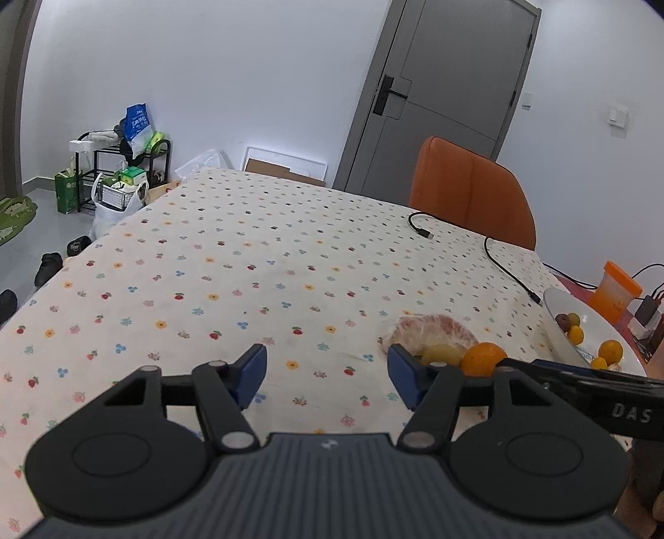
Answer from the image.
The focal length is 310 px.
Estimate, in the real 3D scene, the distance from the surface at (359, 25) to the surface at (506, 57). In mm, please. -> 882
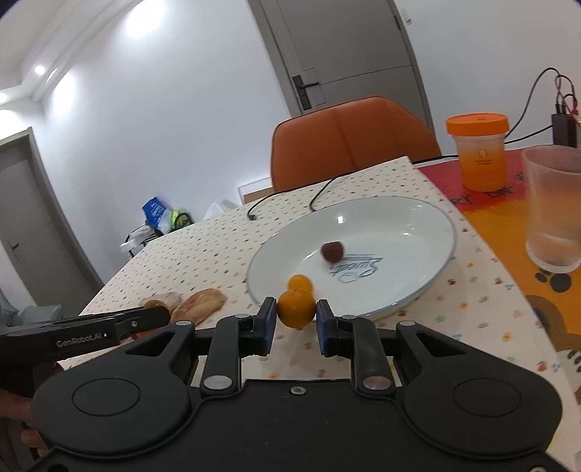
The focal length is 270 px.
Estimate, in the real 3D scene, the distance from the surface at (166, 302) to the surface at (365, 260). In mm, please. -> 239
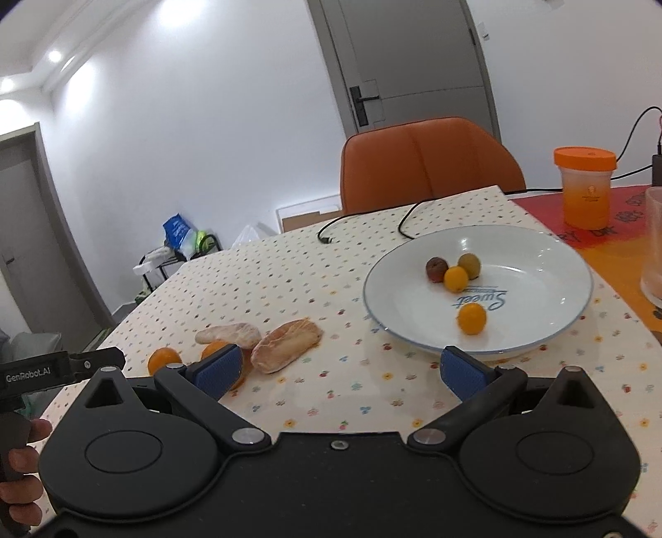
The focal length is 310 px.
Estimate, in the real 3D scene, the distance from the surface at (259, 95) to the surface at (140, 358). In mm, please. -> 1667
